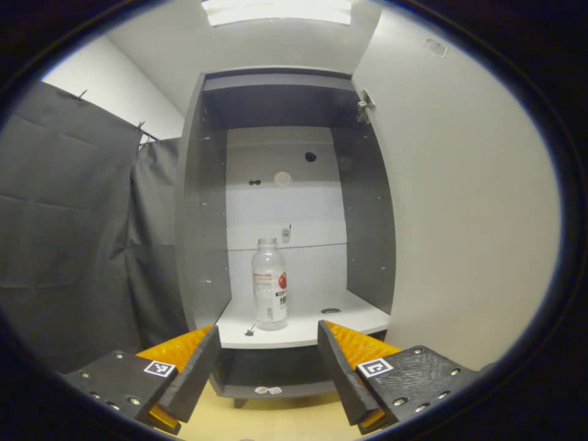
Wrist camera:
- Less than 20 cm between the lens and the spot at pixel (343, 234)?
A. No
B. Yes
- A.
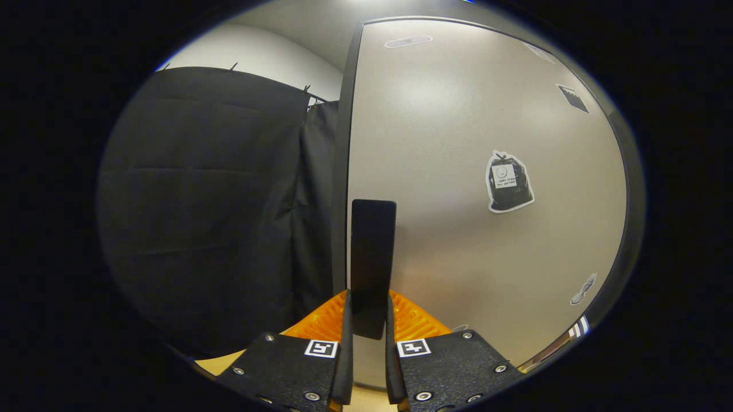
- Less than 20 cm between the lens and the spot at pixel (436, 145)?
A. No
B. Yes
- B.
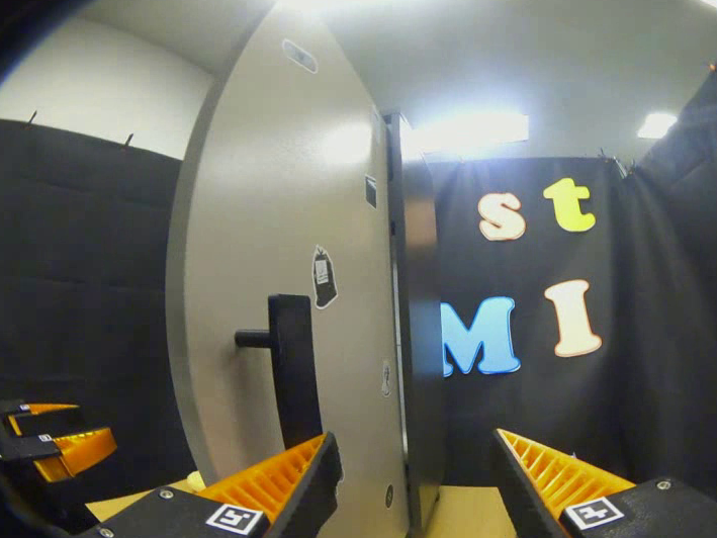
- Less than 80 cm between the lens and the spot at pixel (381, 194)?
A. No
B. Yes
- B.
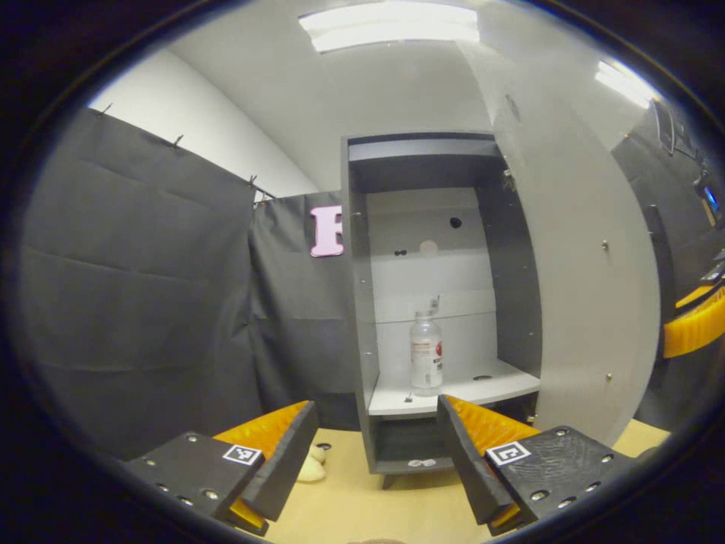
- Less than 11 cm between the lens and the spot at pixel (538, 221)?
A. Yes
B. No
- B.
